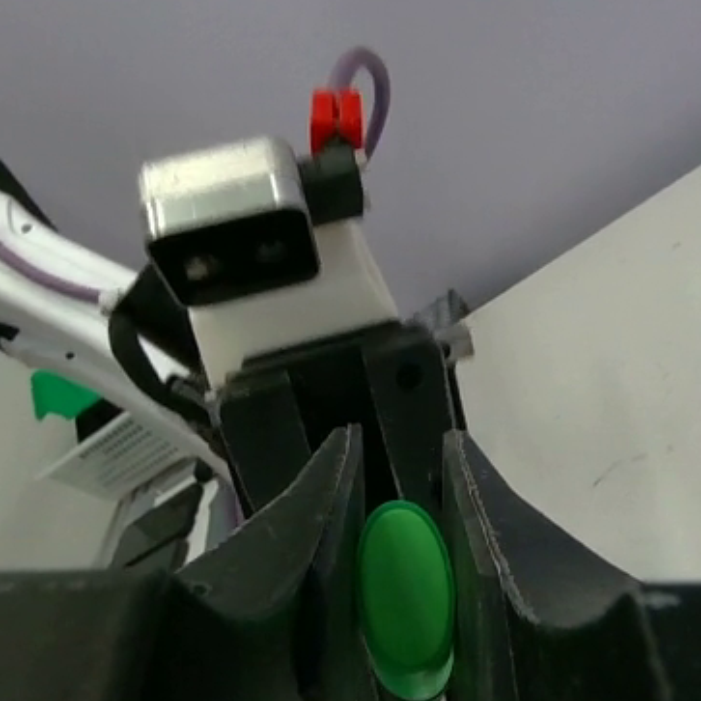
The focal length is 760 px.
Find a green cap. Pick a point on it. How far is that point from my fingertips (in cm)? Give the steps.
Where the fingertips would meet: pixel (406, 399), depth ~ 14.9 cm
Green cap: pixel (408, 595), depth ~ 10.6 cm
Ahead = object depth - fingertip depth = 10.6 - 14.9 = -4.3 cm
Right of the fingertips ~ 0.1 cm
Down from the fingertips ~ 2.2 cm
Distance = sqrt(ahead**2 + right**2 + down**2) = sqrt((-4.3)**2 + 0.1**2 + 2.2**2) = 4.8 cm
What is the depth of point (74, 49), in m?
0.644
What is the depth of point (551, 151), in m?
0.703
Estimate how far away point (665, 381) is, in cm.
53.8
